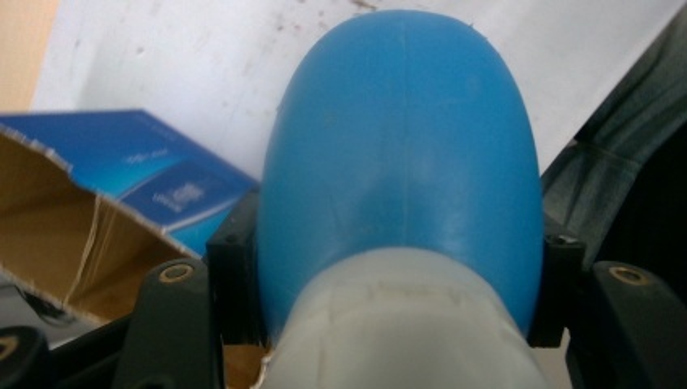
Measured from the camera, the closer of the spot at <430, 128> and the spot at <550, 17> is the spot at <430, 128>.
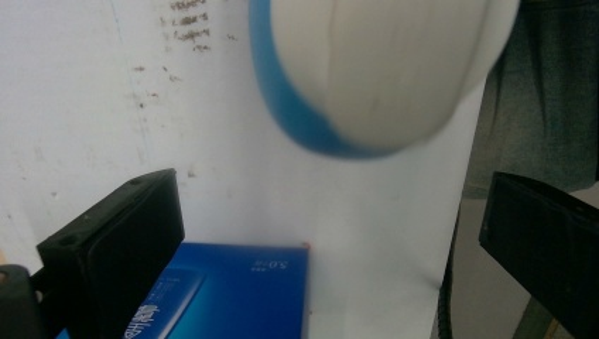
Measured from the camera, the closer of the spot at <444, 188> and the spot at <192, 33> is the spot at <192, 33>.
